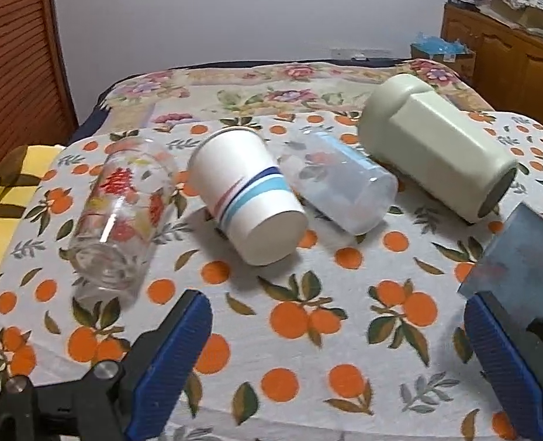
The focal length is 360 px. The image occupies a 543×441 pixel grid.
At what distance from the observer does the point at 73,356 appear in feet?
0.650

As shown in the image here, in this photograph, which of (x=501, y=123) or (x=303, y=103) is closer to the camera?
(x=501, y=123)

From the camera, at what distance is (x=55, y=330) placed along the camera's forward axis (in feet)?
0.693

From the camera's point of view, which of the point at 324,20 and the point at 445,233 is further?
the point at 324,20

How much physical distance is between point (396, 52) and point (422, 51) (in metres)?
0.418

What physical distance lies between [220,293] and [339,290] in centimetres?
8.0

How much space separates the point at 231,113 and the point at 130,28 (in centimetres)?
136.7

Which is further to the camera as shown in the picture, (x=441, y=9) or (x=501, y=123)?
(x=441, y=9)

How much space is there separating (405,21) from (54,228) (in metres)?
2.392

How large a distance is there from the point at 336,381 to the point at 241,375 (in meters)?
0.054

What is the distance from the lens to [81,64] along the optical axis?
1921mm

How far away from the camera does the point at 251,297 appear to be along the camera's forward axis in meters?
0.235

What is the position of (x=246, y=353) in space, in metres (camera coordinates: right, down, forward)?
(-0.017, 0.079, 0.204)

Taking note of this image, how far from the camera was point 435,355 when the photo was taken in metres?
0.192

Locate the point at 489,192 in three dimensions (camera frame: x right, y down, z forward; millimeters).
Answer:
(164, -20, 235)

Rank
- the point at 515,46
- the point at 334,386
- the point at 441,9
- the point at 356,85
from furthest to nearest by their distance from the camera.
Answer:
the point at 441,9
the point at 515,46
the point at 356,85
the point at 334,386

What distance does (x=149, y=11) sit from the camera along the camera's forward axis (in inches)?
70.37

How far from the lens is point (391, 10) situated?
1.926 meters

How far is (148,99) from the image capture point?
3.641ft

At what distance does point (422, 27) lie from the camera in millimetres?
2008

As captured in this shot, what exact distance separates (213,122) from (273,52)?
1899 millimetres

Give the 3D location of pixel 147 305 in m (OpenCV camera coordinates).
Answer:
(-0.086, 0.058, 0.230)

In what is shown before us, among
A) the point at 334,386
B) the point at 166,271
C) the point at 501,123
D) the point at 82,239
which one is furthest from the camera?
the point at 501,123
